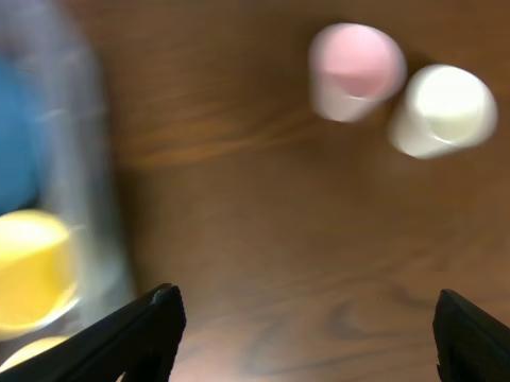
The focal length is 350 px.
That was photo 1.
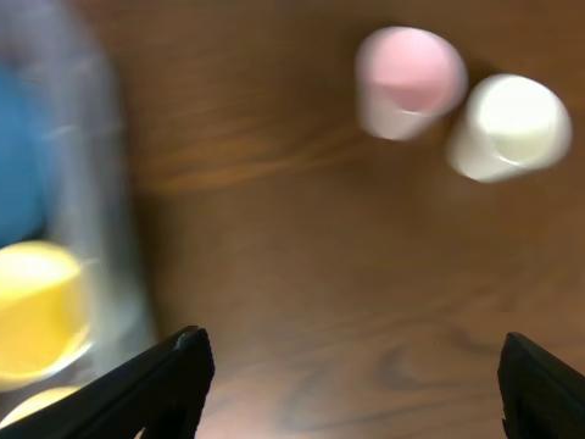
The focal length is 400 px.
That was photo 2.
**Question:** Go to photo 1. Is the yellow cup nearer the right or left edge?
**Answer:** left

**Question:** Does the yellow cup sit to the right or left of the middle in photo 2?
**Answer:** left

